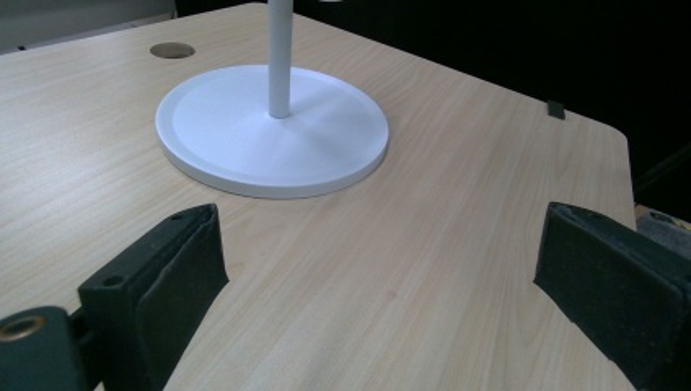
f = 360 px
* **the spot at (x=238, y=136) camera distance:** 29.7cm.
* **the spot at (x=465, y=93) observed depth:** 45.4cm.
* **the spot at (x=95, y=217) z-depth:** 22.9cm.
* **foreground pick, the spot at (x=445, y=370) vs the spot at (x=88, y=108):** The spot at (x=445, y=370).
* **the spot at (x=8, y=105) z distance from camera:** 29.9cm.
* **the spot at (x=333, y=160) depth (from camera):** 29.2cm.
